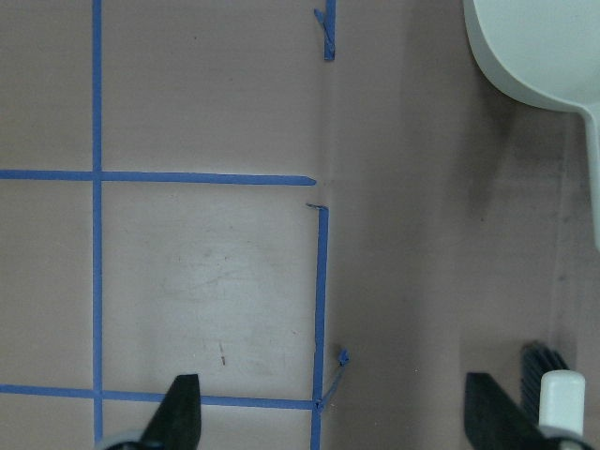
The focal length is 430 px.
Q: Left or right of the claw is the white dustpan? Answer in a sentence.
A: Relative to the end effector, the white dustpan falls on the right.
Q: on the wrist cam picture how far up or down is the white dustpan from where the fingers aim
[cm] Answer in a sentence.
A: In the tool frame, the up-or-down offset from the tool line to the white dustpan is 20.3 centimeters up.
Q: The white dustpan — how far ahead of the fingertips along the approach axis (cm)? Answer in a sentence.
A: Counting only the direction the gripper points, the white dustpan is ahead of the jaw tips by 29.5 centimeters.
